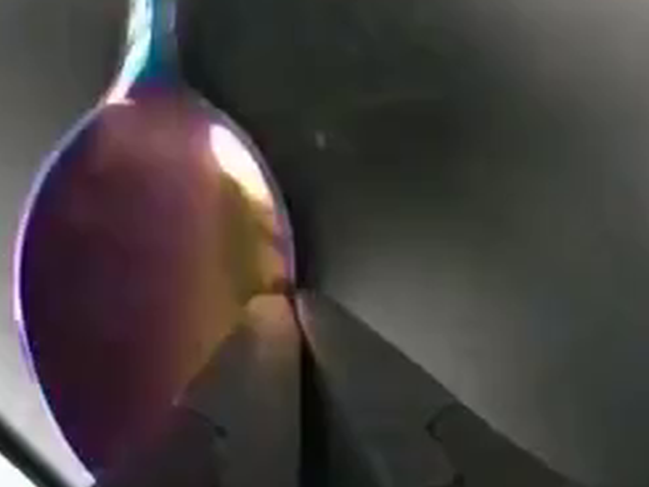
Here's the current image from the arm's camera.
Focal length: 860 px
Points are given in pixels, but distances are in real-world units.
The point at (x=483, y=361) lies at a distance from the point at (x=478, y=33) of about 5 centimeters.
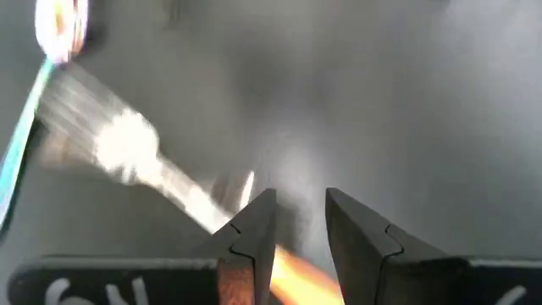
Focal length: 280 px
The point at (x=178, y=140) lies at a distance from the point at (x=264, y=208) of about 11 centimeters.
